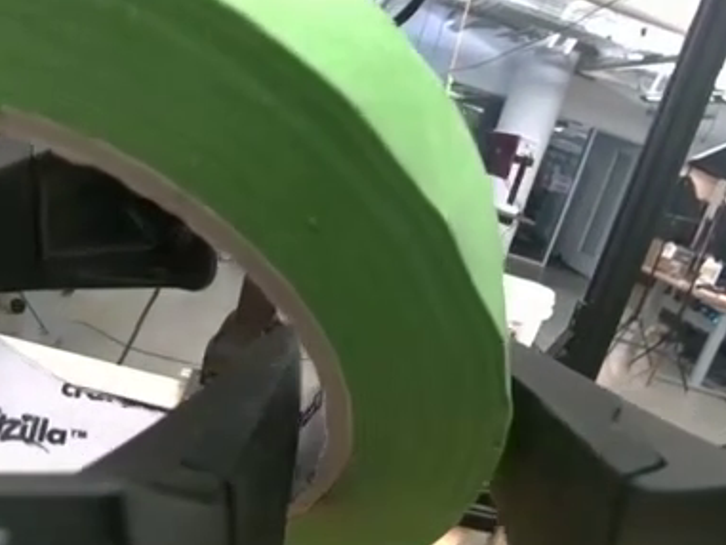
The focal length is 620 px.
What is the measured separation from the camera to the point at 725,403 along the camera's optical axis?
4247 mm

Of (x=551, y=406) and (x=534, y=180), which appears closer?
(x=551, y=406)

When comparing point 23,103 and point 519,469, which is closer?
point 23,103

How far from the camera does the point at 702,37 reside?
61.6 cm

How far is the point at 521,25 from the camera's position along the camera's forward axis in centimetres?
398.7

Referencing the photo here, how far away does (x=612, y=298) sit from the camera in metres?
0.68

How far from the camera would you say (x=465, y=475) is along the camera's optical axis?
8.3 centimetres

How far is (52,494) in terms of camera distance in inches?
1.37

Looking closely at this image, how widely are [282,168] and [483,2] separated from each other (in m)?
4.31

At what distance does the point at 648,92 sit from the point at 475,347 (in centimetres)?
461.1

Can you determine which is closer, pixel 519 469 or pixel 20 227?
pixel 519 469

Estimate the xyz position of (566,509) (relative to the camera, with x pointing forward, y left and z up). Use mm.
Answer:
(71, -23, -27)

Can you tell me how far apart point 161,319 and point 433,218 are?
318.0 centimetres

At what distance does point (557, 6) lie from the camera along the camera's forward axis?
155.71 inches

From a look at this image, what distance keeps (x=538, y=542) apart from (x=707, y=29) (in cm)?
68.1

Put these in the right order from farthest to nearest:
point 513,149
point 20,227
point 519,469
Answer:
point 513,149, point 20,227, point 519,469

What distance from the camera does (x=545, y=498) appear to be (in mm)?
76

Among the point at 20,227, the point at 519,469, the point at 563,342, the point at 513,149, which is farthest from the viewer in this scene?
the point at 513,149

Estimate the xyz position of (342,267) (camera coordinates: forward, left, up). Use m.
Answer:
(0.063, 0.002, 0.001)

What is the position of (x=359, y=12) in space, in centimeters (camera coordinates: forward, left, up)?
(6.0, 0.0, 2.6)

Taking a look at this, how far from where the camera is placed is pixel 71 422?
11.6 centimetres

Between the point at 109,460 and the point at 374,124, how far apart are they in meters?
0.04

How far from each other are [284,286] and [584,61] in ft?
14.72
